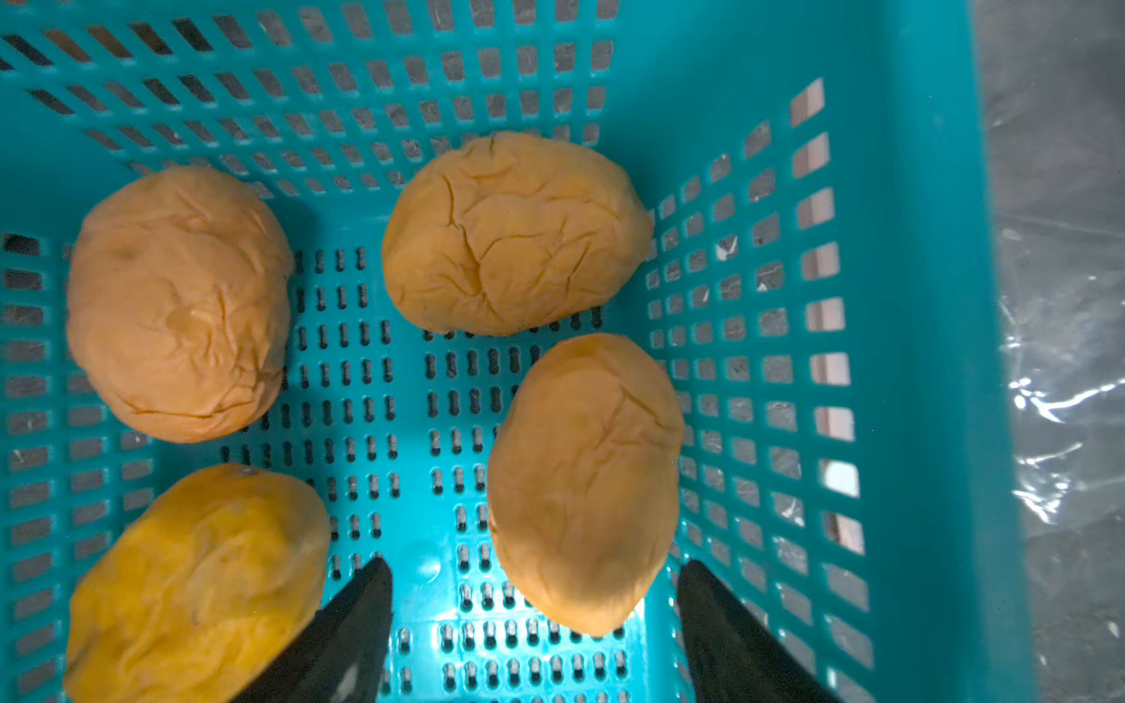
- Suppose the camera sits at the origin with axes x right, y down, z forward. Where, in cm, is the bigger potato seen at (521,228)?
= (-0.6, -3.4, 11.5)
